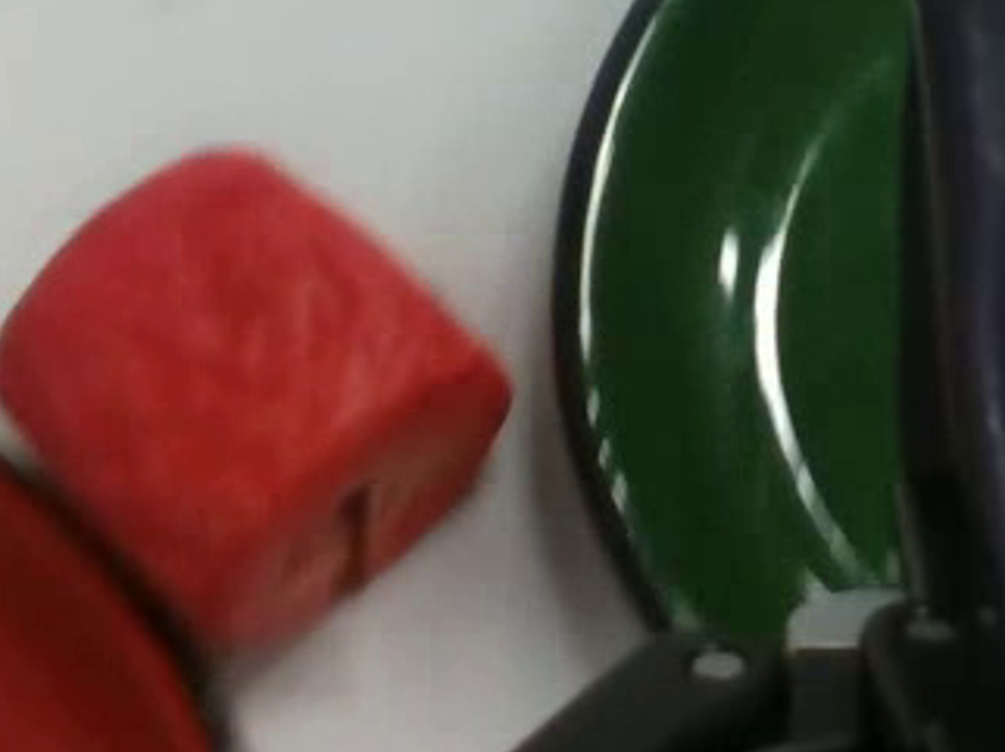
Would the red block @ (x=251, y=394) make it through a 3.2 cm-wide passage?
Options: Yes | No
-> No
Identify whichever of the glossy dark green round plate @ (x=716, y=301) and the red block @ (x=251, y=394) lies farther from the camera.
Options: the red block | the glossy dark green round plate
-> the glossy dark green round plate
